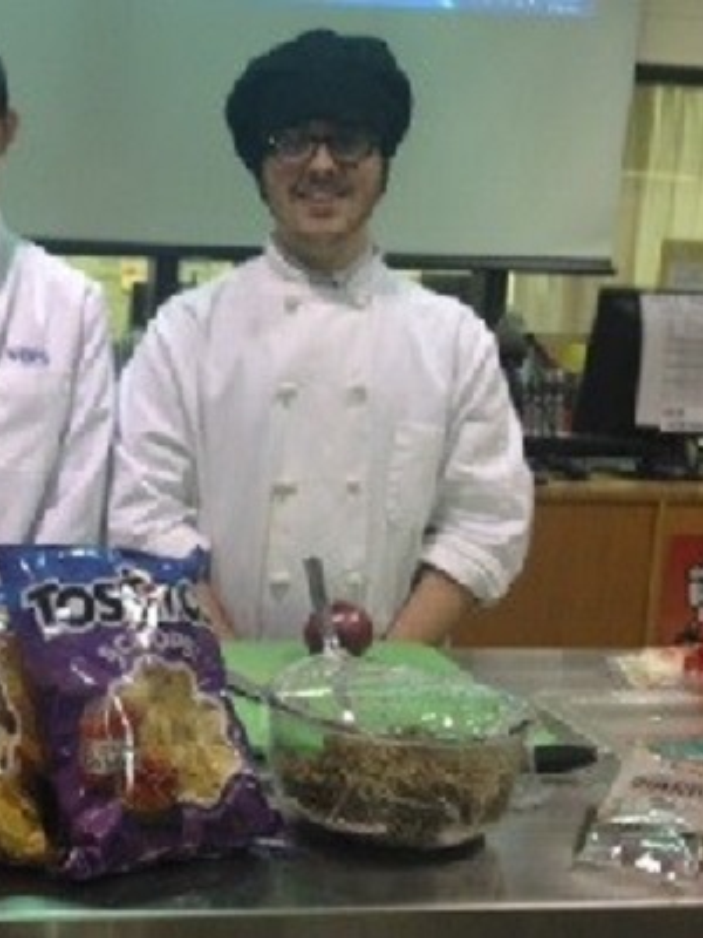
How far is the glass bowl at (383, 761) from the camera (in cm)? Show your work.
Endpoints: (269, 748), (528, 748)
Actual size ≈ 17.9 cm
Size in the image = 528 − 269 = 259 px
Focal length ≈ 1560 px
Depth = focal length × actual size / size in the image = 1560 × 17.9 / 259 = 107.8 cm
